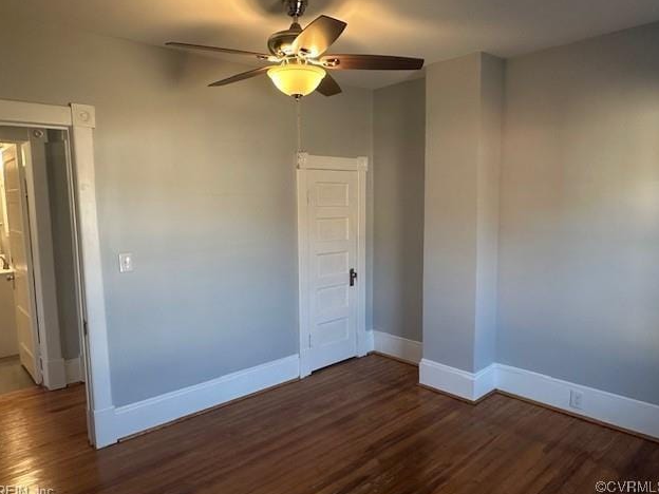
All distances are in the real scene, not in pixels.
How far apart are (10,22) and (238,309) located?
2351mm

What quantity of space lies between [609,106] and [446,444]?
8.33 feet

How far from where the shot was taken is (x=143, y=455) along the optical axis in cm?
293

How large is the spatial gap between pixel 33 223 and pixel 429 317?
11.5ft

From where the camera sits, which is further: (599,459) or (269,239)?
(269,239)

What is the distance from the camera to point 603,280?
3.19 meters

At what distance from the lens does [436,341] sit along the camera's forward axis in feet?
12.6

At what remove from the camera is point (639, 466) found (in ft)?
8.97

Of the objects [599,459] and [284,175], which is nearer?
[599,459]

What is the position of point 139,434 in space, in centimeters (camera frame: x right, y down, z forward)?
(-133, 131, 318)

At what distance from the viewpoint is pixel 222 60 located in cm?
343

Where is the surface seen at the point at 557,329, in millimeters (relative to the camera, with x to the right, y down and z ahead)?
(1737, 633, 3455)

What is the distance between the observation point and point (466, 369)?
366 cm

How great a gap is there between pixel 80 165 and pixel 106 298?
868mm

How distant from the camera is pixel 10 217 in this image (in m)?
4.48

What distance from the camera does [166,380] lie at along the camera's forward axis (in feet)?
10.9

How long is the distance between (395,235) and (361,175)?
2.27 feet

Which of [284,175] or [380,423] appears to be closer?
[380,423]

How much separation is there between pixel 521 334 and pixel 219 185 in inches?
106

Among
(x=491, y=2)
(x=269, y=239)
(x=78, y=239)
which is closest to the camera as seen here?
(x=491, y=2)

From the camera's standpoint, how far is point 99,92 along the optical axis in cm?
290

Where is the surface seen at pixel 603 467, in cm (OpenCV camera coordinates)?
(166, 133, 273)

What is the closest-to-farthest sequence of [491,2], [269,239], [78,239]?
[491,2], [78,239], [269,239]
